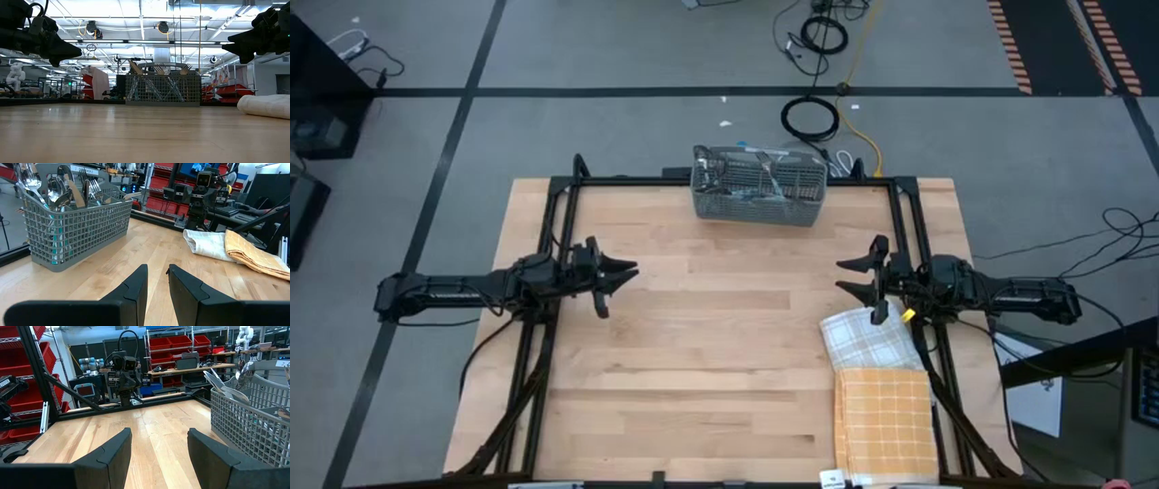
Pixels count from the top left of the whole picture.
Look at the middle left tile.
Horizontally speaking, is the silverware at (54, 190) right of the tool tip? True or false?
Answer: false
How far forward until the jaws are level with the silverware at (54, 190) in meters? Leave out the unit.
Answer: 0.224
